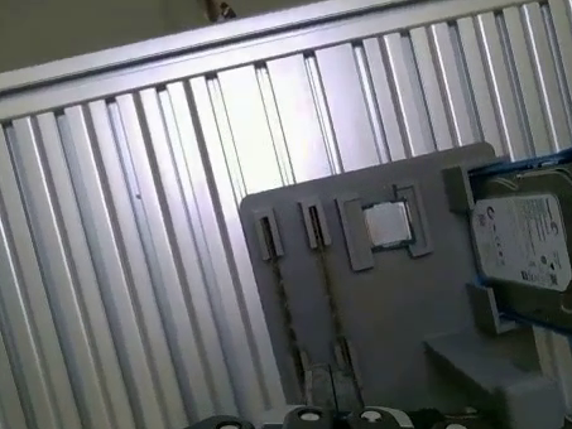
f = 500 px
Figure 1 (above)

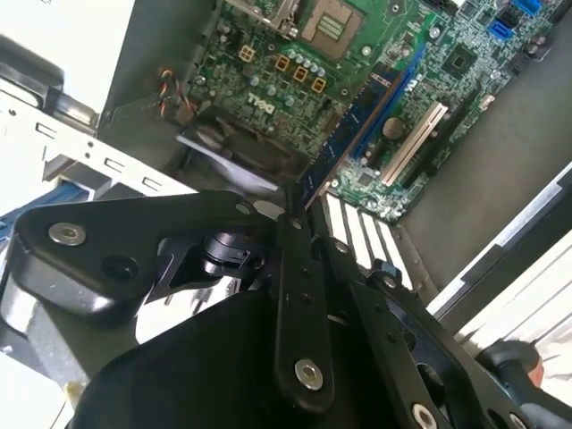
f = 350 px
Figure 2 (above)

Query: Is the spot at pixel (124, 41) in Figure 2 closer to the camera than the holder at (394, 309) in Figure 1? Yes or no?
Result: Yes
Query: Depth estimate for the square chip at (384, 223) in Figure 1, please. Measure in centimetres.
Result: Around 38.1 centimetres
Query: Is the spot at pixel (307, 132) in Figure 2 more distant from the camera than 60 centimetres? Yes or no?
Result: No
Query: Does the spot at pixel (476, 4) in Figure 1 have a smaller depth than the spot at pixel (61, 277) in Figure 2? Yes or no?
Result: No
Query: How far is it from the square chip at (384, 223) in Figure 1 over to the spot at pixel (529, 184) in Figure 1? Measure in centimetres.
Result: Around 11.4 centimetres
